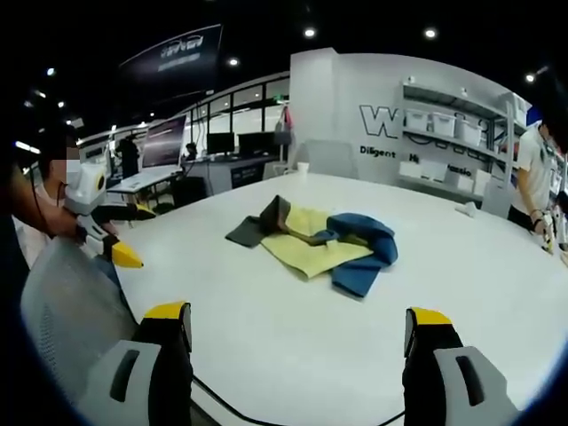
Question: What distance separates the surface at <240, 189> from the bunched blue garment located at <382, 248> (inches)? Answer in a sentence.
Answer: The actual distance between the surface at <240, 189> and the bunched blue garment located at <382, 248> is close to 26.6 inches.

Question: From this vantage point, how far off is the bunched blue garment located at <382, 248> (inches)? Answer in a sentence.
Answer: The distance from the camera to the bunched blue garment located at <382, 248> is 13.1 inches.

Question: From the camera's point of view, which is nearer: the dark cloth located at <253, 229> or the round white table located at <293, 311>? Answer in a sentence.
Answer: Comparing how far the dark cloth located at <253, 229> and the round white table located at <293, 311> are from the camera, the nearer is the round white table.

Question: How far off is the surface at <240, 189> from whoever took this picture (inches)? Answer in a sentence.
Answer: The camera sees the surface at <240, 189> at a depth of 32.4 inches.

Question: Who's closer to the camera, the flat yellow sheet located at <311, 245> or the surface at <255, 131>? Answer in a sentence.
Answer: Depth-wise, of the flat yellow sheet located at <311, 245> and the surface at <255, 131>, the nearer is the flat yellow sheet located at <311, 245>.

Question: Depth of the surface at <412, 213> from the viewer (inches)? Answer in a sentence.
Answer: Relative to the camera, the surface at <412, 213> sits at a depth of 23.1 inches.

